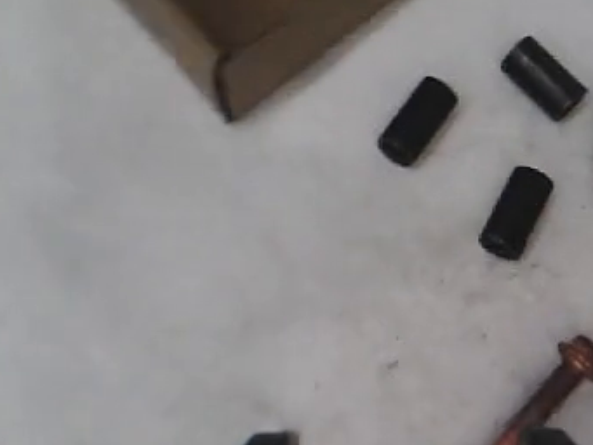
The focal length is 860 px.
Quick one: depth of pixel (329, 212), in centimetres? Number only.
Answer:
37.0
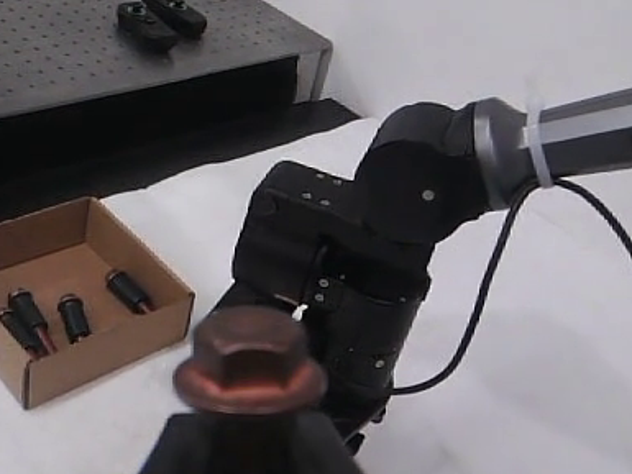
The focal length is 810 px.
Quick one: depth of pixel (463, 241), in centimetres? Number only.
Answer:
88.2
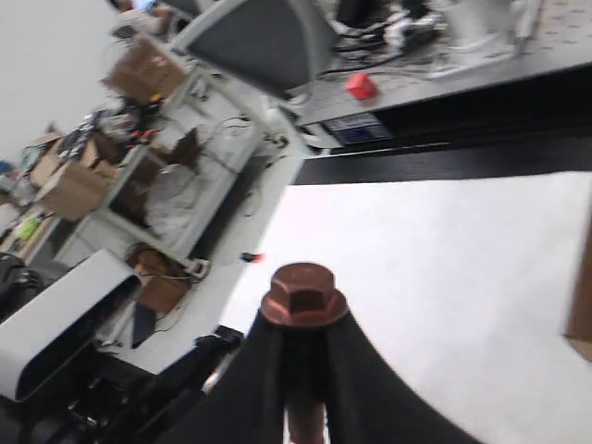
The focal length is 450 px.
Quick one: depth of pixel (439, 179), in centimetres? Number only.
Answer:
52.3
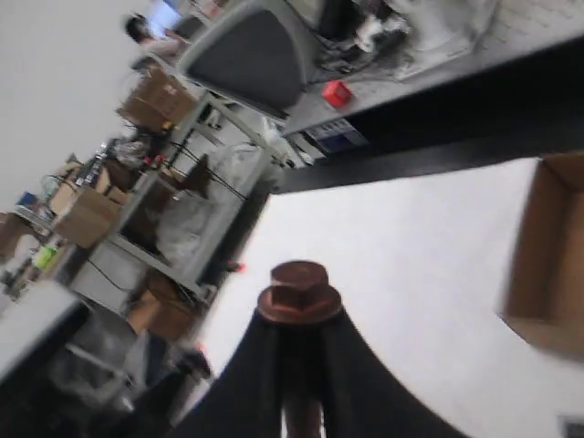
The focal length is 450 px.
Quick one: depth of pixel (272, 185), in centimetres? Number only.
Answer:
273.6
